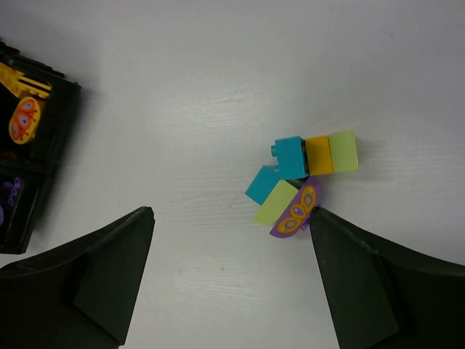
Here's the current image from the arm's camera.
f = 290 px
(1) the lime green brick at (343,145), width
Solution: 1.9 centimetres
(2) Could you check which is nearer to the camera, the lime green brick at (343,145) or the small teal plastic brick at (265,181)?
Solution: the lime green brick
